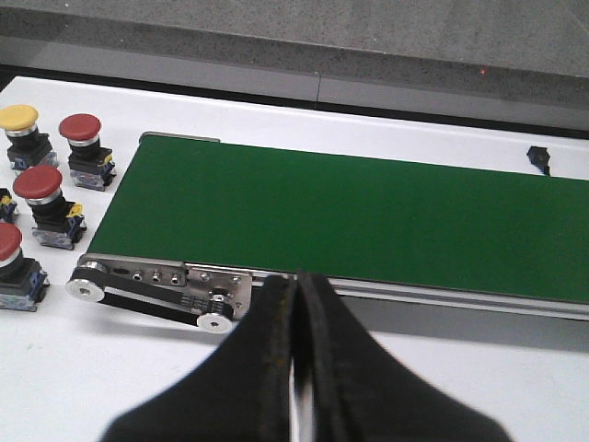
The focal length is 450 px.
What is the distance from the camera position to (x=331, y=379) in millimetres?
70

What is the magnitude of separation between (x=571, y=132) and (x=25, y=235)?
0.674 meters

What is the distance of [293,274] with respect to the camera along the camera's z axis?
0.340 metres

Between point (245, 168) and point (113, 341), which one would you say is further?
point (245, 168)

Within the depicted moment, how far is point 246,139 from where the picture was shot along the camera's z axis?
56.1cm

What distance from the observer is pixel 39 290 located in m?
0.379

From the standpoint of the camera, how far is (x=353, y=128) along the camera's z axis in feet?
1.966

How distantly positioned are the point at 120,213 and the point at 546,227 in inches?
14.44

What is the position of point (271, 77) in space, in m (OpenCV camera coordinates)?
(-0.032, -0.162, 0.595)

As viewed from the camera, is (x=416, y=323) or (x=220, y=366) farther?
(x=416, y=323)

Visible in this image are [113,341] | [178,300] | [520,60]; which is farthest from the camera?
[520,60]

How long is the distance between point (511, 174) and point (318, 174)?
19.2 centimetres

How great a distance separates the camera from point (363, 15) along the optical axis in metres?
0.628

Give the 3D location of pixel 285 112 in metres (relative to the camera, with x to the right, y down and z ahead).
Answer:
(-0.013, -0.119, 0.610)

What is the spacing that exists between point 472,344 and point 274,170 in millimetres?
232

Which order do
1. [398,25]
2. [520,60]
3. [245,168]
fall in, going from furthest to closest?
[398,25] > [520,60] > [245,168]

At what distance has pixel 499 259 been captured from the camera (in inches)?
14.62

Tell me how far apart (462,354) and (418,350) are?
1.49 inches

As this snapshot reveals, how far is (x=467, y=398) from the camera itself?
1.182 ft

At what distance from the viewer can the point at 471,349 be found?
15.35 inches

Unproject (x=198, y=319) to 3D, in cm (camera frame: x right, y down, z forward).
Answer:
(-7.4, 9.0, 34.6)

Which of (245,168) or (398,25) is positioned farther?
(398,25)

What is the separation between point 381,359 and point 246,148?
1.246 ft
